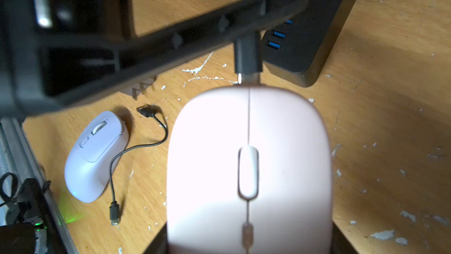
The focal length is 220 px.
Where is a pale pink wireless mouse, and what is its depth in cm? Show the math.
Pixel: (248, 187)
Edges: (167, 194), (331, 194)
Span in pixels = 331 - 167 = 164 px
Real span: about 5.1 cm
Distance = focal length * real span / span in pixels = 220 * 5.1 / 164 = 6.8 cm
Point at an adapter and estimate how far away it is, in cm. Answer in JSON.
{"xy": [297, 43], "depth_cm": 17.7}
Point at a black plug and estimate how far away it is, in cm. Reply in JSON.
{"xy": [113, 206], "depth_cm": 25.2}
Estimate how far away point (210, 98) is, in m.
0.072
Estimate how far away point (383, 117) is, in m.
0.164
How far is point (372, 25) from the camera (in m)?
0.182
